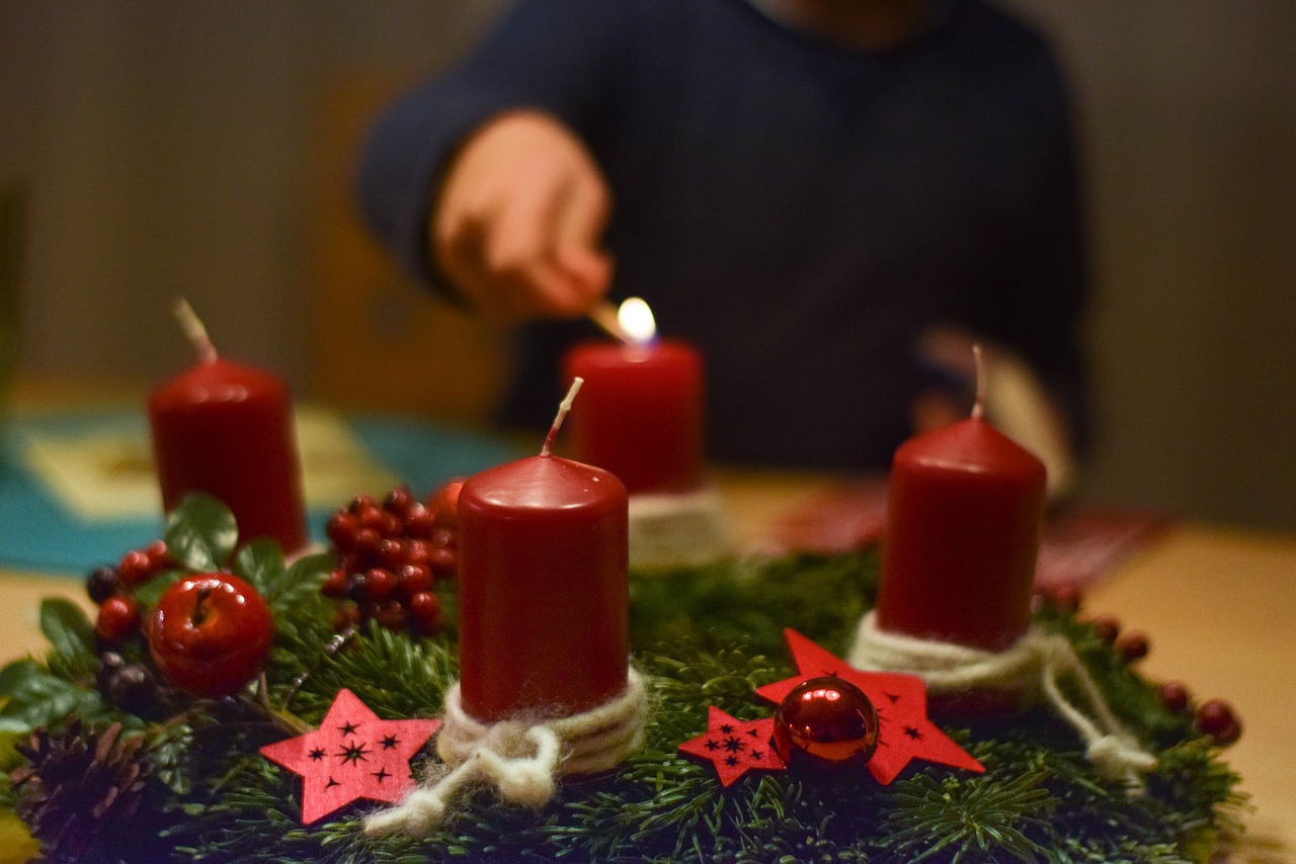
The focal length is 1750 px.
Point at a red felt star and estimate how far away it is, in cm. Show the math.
Position in the image: (891, 710)
Edge pixels: (785, 635), (984, 770)
Apparent size = √((984 − 785)² + (770 − 635)²) = 240 px
True size ≈ 7.3 cm
Depth = focal length × true size / apparent size = 1750 × 7.3 / 240 = 53.2 cm
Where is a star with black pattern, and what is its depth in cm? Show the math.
Position in the image: (351, 753)
Edge pixels: (271, 761), (439, 726)
Apparent size = √((439 − 271)² + (761 − 726)²) = 172 px
True size ≈ 5.0 cm
Depth = focal length × true size / apparent size = 1750 × 5.0 / 172 = 50.9 cm
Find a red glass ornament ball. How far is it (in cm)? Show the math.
Position in the image: (826, 725)
Edge pixels: (774, 726), (876, 724)
Apparent size = √((876 − 774)² + (726 − 724)²) = 102 px
True size ≈ 3.0 cm
Depth = focal length × true size / apparent size = 1750 × 3.0 / 102 = 51.5 cm
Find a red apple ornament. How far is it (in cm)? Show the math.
Position in the image: (211, 633)
Edge pixels: (154, 660), (268, 608)
Apparent size = √((268 − 154)² + (660 − 608)²) = 125 px
True size ≈ 3.8 cm
Depth = focal length × true size / apparent size = 1750 × 3.8 / 125 = 53.2 cm
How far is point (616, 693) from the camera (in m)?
0.519
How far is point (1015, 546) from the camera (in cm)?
55.3
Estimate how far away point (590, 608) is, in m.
0.509
